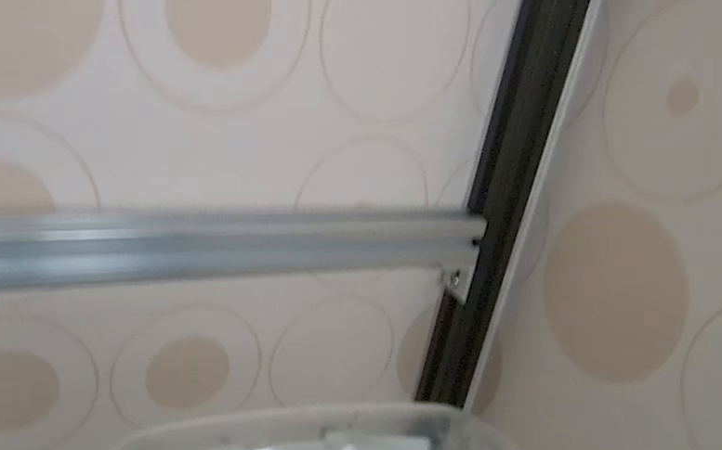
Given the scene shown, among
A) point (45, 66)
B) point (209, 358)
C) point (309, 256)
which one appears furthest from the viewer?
point (209, 358)

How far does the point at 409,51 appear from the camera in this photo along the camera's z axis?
0.404 metres

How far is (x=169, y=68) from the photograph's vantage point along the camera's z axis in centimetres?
33.7

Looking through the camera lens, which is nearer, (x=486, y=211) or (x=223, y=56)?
(x=223, y=56)

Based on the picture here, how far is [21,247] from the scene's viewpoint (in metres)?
0.306

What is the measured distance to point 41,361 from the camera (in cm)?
36.6

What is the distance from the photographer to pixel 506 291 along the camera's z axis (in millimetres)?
474

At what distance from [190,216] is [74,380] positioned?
0.132m

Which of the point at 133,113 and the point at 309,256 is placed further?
the point at 309,256

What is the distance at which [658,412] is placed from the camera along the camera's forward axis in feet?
1.198

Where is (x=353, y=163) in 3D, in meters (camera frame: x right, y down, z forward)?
(-0.007, -0.035, 0.414)

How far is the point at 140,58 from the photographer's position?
0.330 metres

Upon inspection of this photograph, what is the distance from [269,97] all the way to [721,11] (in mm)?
242

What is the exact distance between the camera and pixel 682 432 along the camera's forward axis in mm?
352

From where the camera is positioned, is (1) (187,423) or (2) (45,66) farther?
(1) (187,423)

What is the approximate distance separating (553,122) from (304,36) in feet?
0.580

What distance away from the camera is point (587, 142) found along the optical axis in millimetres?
416

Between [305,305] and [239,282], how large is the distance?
5.5 centimetres

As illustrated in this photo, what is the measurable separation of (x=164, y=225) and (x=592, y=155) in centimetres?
26.7

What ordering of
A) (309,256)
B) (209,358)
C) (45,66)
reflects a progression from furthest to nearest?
(209,358)
(309,256)
(45,66)

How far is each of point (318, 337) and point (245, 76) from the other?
0.188 metres

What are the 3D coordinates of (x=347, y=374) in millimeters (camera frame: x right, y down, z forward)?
(-12, 113, 486)

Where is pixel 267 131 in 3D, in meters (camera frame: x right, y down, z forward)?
(-0.058, -0.051, 0.378)
